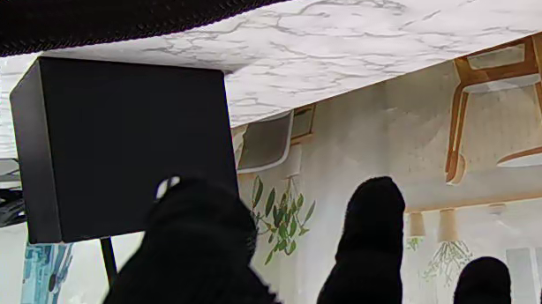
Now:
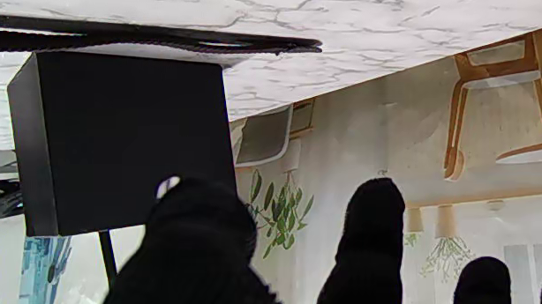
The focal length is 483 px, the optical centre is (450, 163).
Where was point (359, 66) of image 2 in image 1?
[361, 71]
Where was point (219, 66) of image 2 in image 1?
[221, 72]
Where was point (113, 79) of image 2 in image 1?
[115, 86]
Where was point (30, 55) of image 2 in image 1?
[33, 63]
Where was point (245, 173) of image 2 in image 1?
[247, 179]
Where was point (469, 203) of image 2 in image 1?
[471, 206]
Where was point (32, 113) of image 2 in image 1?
[34, 120]
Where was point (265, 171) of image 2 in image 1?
[266, 177]
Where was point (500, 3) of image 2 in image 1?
[500, 7]
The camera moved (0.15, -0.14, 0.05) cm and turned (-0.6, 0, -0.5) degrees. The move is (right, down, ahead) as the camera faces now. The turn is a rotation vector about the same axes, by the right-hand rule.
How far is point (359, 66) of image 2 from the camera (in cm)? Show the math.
In image 1: (361, 71)
Lens distortion: small
With the camera's turn undone = (361, 71) rotated by (0.6, 0, 0.5) degrees = (362, 65)
Shift in x = 362 - 359 = 3 px, too small to triangulate
Depth by eye ~ 55.2 cm
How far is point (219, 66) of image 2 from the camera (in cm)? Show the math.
In image 1: (221, 72)
Lens distortion: small
With the camera's turn undone = (221, 72) rotated by (0.6, 0, 0.5) degrees = (221, 65)
Shift in x = 221 - 219 = 2 px, too small to triangulate
Depth by eye ~ 47.7 cm
